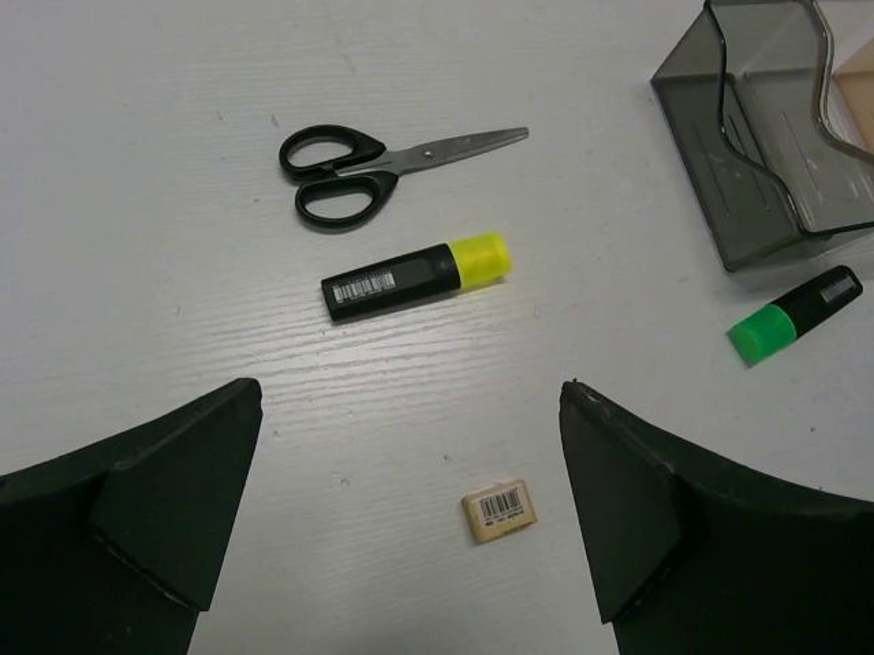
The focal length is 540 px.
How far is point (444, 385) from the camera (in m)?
0.291
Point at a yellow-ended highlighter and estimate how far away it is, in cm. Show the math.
Location: (471, 262)
Opposite edges: (326, 299), (508, 252)
Span in the image = sqrt((508 - 326)**2 + (299 - 252)**2) = 188 px
Real span ~ 10.4 cm
Distance from the camera = focal length * real span / span in the image = 540 * 10.4 / 188 = 29.9 cm
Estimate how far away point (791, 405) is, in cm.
32.8
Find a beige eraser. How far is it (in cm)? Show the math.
Location: (499, 511)
Opposite edges: (468, 521), (529, 501)
Span in the image = sqrt((529 - 468)**2 + (521 - 501)**2) = 64 px
Real span ~ 3.3 cm
Distance from the camera = focal length * real span / span in the image = 540 * 3.3 / 64 = 27.8 cm
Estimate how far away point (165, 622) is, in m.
0.099
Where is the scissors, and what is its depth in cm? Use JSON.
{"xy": [329, 178], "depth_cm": 30.8}
